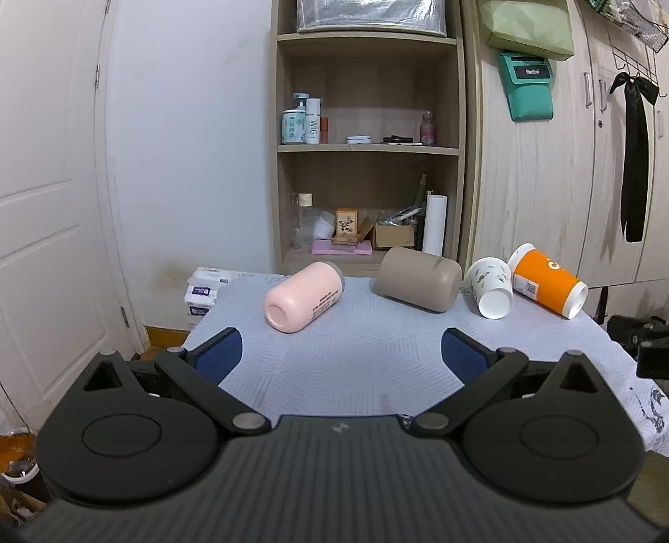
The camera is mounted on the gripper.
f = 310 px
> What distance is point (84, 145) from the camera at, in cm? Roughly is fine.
It's about 87 cm away.
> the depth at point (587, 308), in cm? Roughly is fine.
Depth: 77 cm.
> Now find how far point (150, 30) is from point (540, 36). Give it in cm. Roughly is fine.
It comes to 141 cm.
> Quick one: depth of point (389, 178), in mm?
Looks like 1007 mm.
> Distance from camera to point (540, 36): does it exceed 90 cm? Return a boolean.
False
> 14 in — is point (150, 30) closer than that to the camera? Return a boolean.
False
